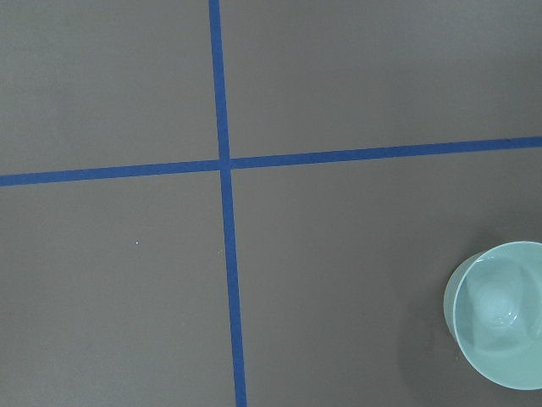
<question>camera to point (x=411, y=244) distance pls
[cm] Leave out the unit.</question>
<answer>37.1</answer>
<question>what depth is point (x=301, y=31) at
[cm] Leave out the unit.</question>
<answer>38.1</answer>
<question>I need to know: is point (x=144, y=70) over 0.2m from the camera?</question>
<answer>Yes</answer>
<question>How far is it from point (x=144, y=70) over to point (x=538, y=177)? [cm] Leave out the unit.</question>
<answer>39.1</answer>
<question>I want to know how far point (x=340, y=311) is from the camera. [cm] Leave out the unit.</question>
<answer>36.9</answer>
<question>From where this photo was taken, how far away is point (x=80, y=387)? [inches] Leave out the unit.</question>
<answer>14.5</answer>
